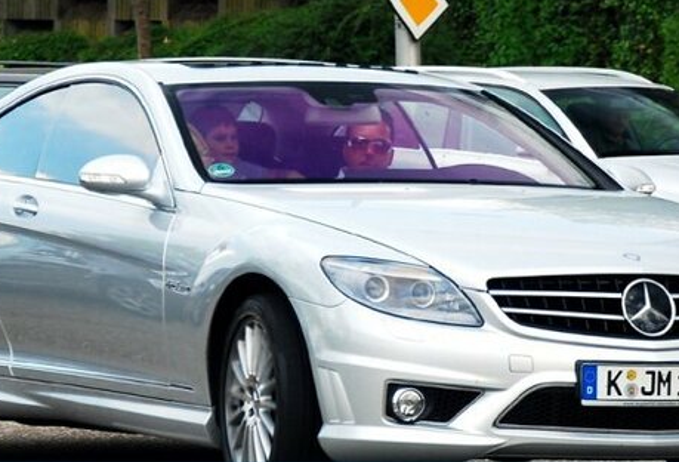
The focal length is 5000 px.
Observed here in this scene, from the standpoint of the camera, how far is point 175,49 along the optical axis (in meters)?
72.3

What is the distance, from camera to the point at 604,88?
33.8m

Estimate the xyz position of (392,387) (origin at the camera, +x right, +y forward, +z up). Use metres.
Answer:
(0.17, 15.78, -0.49)

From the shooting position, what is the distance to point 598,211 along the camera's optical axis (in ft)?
56.8

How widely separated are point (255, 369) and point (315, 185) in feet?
4.45

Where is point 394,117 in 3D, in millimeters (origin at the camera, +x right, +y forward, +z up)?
(203, 18525, 419)

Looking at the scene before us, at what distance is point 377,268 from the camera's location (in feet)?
52.1

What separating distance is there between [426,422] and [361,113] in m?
2.74

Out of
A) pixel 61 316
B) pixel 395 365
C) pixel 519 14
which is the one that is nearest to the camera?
pixel 395 365

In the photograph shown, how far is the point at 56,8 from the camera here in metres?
79.8

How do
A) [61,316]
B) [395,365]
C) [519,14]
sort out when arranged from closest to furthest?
1. [395,365]
2. [61,316]
3. [519,14]

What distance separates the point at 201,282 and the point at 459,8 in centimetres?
5197

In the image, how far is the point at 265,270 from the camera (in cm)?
1628

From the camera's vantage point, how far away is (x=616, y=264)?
16090 mm

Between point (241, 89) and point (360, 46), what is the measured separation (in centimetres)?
4699

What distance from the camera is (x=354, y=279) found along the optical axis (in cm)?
1589

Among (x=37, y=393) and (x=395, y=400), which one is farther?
(x=37, y=393)

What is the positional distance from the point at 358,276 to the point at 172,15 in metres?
61.4

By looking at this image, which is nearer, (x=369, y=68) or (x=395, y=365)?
(x=395, y=365)

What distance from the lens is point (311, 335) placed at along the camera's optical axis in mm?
15866

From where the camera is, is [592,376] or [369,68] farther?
[369,68]

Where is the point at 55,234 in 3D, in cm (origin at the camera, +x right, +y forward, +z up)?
(-106, 1866, -1)

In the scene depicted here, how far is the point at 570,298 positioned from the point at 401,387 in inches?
24.8
